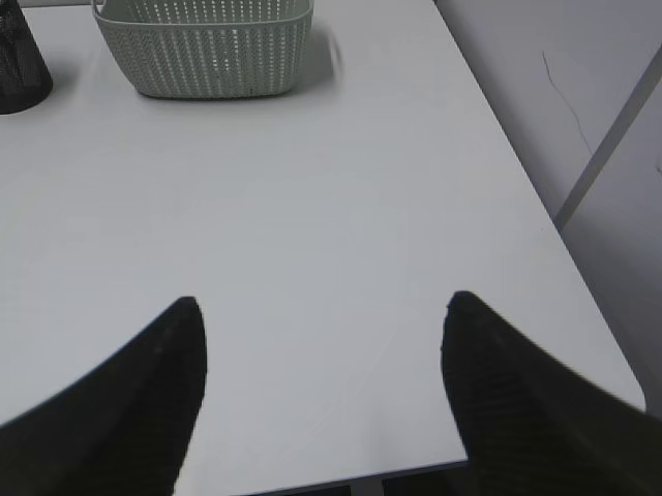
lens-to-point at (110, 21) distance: 0.438 m.
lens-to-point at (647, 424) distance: 0.070 m.
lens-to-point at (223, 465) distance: 0.304 m.
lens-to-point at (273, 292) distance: 0.375 m.
